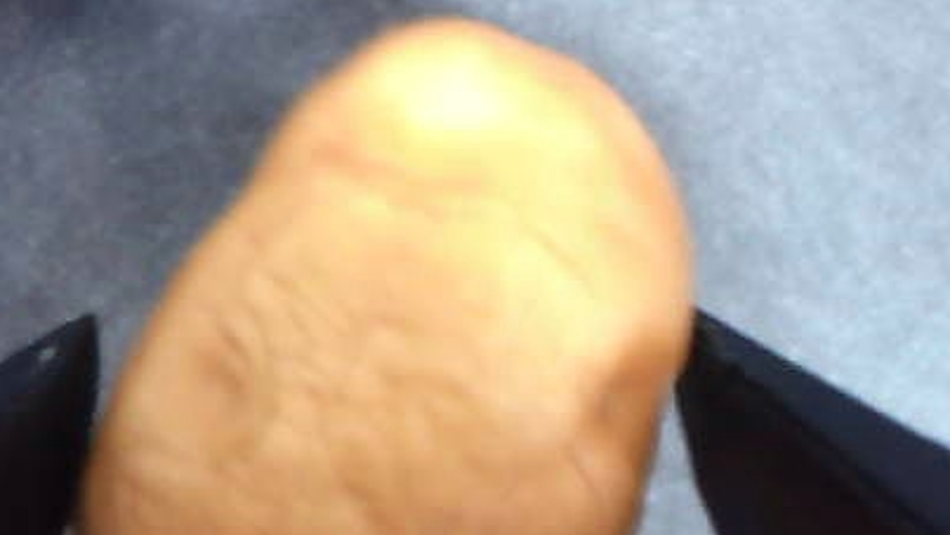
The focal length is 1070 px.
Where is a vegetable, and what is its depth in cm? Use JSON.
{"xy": [364, 481], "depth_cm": 10.3}
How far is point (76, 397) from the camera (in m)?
0.12
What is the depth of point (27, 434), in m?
0.11
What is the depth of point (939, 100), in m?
0.16
